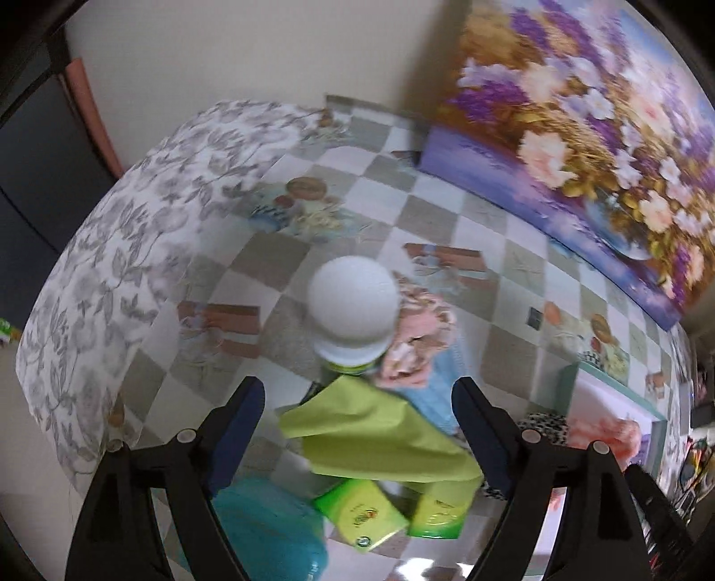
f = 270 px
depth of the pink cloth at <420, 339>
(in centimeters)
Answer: 20.6
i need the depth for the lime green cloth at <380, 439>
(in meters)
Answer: 0.202
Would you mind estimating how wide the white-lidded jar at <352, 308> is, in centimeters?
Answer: 4.8
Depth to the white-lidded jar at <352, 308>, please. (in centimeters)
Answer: 14.2
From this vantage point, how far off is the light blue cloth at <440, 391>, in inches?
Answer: 8.2
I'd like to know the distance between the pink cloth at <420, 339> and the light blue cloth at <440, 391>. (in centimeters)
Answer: 4.8
